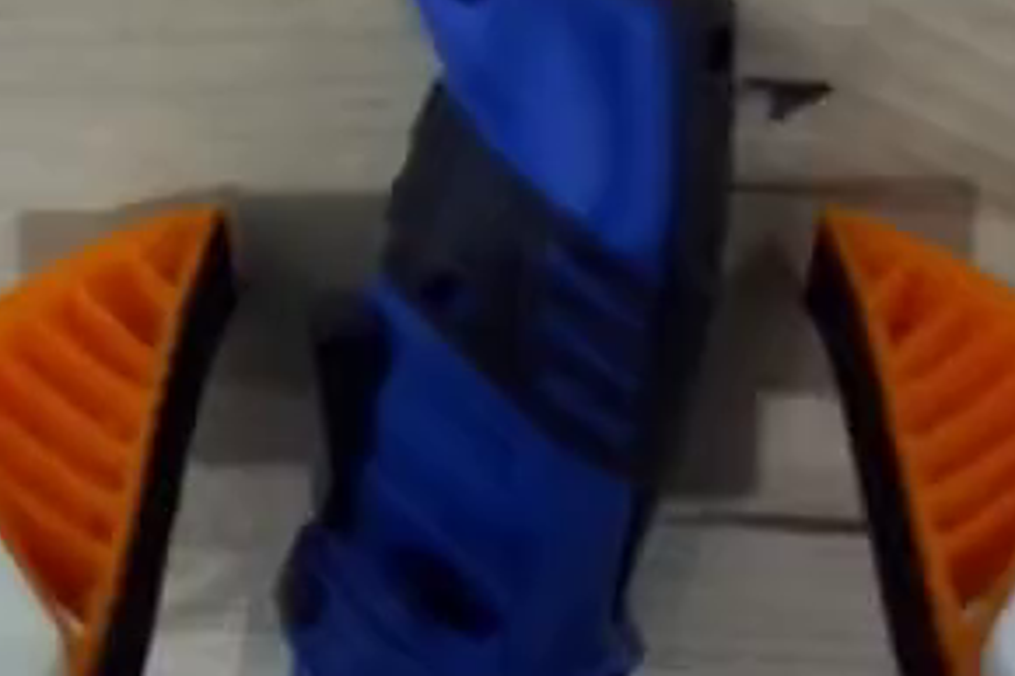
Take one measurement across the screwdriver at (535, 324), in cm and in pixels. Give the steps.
Actual size ≈ 4.7 cm
Edge pixels: (358, 292), (699, 355)
Size in pixels = √((699 - 358)² + (355 - 292)²) = 347 px
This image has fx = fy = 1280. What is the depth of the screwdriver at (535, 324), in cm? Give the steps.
Depth = focal length · actual size / size in pixels = 1280 · 4.7 / 347 = 17.3 cm
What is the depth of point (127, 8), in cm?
18.9
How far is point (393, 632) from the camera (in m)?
0.197
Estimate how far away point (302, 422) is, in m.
0.212
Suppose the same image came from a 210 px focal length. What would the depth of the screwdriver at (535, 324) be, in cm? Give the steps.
Depth = focal length · actual size / size in pixels = 210 · 4.7 / 347 = 2.8 cm
